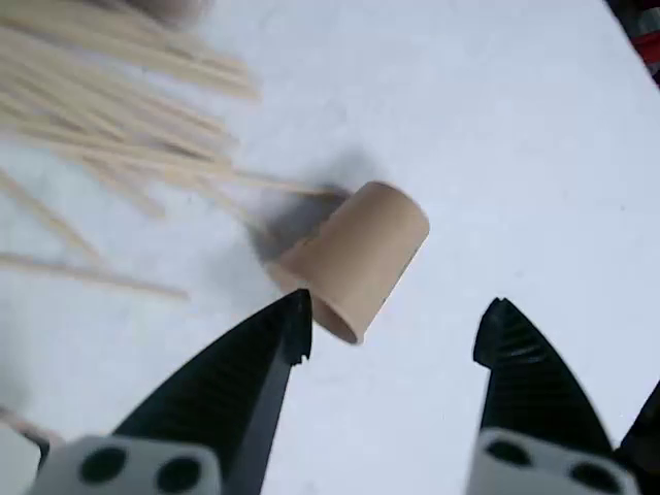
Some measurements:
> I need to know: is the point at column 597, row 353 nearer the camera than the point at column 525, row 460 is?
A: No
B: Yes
A
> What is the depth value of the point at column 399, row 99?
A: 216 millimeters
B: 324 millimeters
B
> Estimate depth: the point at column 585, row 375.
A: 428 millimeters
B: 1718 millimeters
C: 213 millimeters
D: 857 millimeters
A
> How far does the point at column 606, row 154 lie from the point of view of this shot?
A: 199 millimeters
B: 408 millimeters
B
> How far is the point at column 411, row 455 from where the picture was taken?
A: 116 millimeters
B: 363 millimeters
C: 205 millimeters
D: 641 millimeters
B
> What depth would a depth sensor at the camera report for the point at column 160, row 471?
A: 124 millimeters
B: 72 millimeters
B
